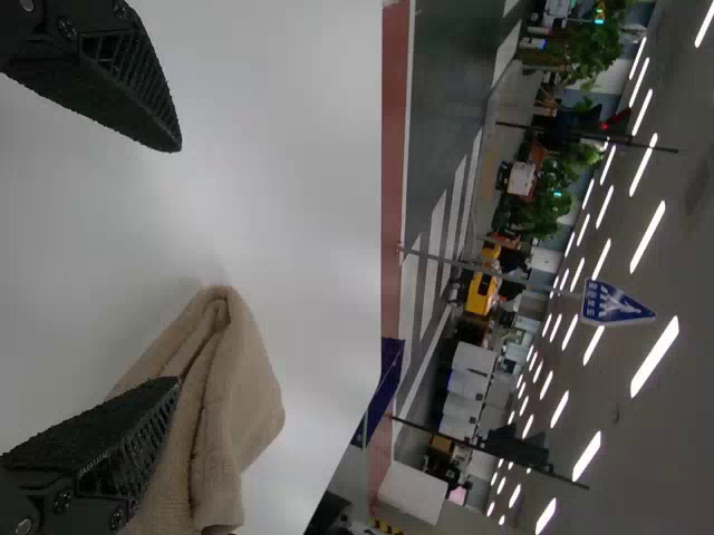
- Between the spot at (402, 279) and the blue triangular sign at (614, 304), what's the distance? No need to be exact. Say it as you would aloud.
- One hundred eighty-nine centimetres.
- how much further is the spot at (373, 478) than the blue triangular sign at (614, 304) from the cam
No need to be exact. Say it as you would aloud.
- Two hundred seventy-one centimetres.
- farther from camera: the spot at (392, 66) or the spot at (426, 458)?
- The spot at (426, 458).
